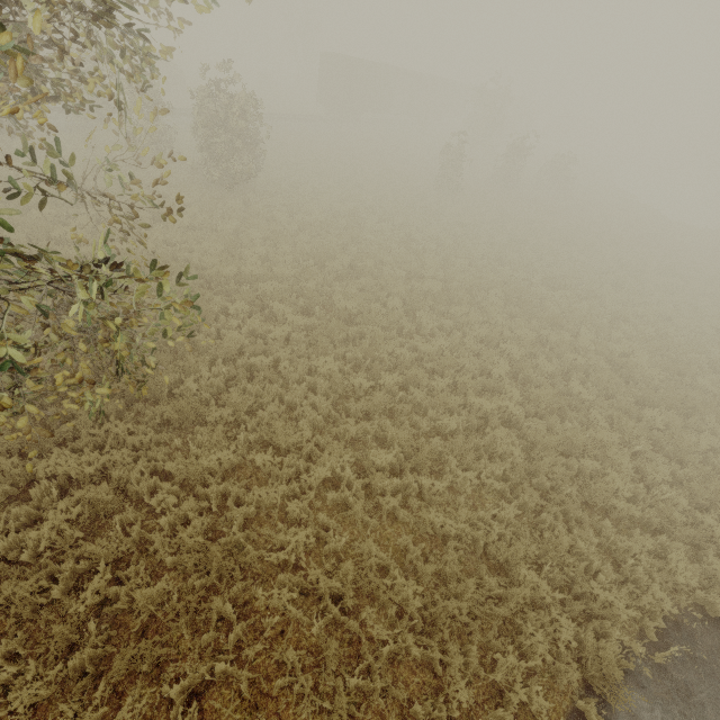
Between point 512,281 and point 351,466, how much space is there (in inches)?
421

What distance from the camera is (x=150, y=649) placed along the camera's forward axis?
168 inches

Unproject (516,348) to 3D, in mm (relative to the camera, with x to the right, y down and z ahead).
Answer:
(4421, -333, 10141)

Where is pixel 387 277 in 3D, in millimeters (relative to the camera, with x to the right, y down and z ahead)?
(918, -2754, 11992)

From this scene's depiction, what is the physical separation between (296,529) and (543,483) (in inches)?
198

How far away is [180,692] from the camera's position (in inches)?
163

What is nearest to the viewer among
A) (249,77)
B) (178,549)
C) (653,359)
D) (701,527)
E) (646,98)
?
(178,549)

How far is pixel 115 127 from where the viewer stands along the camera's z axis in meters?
19.2

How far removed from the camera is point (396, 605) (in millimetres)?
4945

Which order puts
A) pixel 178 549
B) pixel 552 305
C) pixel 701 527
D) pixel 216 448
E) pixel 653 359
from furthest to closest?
pixel 552 305 → pixel 653 359 → pixel 701 527 → pixel 216 448 → pixel 178 549

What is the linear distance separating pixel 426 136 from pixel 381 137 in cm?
831

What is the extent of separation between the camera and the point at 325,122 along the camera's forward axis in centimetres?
3319

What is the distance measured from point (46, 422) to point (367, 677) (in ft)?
21.3

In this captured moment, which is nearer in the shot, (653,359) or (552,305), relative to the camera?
(653,359)

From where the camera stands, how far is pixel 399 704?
454 centimetres

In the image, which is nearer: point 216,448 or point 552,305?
point 216,448

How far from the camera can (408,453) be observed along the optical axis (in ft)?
23.7

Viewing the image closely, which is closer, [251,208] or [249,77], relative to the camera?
[251,208]

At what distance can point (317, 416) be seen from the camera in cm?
733

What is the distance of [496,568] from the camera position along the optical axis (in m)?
6.04
